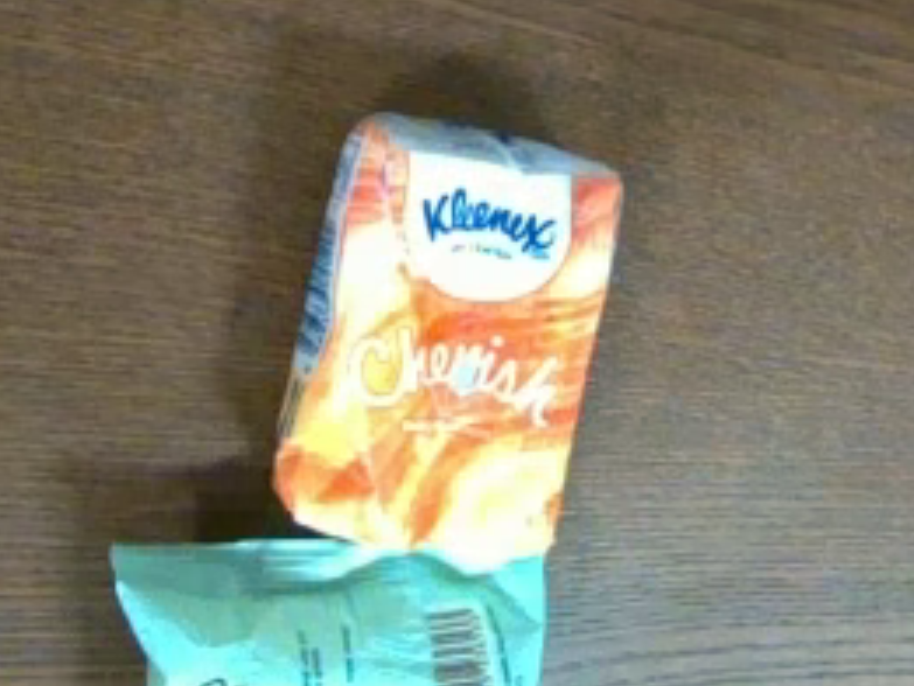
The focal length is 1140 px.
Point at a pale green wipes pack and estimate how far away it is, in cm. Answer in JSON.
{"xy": [344, 656], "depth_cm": 20.4}
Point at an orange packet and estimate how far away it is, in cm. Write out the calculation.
Position in the image: (460, 271)
Edges: (401, 548), (490, 134)
Span in the image = sqrt((490 - 401)^2 + (548 - 134)^2) = 423 px
Physical span ≈ 7.9 cm
Depth = focal length * physical span / span in the image = 1140 * 7.9 / 423 = 21.3 cm
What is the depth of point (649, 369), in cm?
25.5
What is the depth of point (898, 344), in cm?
28.2
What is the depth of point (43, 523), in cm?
20.9
